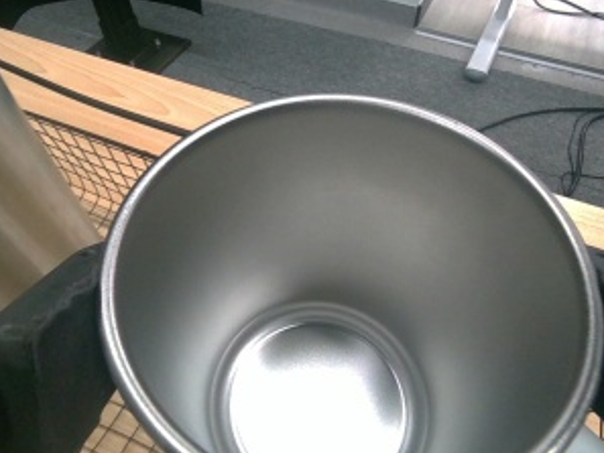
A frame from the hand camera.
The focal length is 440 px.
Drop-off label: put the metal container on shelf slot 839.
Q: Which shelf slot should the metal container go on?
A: It should go on shelf slot 839.
Q: The open steel cup seen at [346, 283] or the point at [576, 171], farther from camera?
A: The point at [576, 171]
Q: How far does the camera sit from the point at [574, 196]?
A: About 114.3 centimeters
Q: So how far is the point at [72, 21] from the open steel cup seen at [346, 283]?
A: About 189.7 centimeters
Q: Give the range difference of the point at [273, 13] relative to the point at [68, 200].
A: About 146.0 centimeters
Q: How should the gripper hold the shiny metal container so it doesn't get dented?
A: Grip its sides gently and evenly.
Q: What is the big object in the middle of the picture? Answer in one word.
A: Cup
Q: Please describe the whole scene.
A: A wide, empty metal container is seen from above, with dark gripper fingers on either side of it. Below it are a light wooden surface and some black wire mesh. Grey carpet and black cables can be seen in the background.
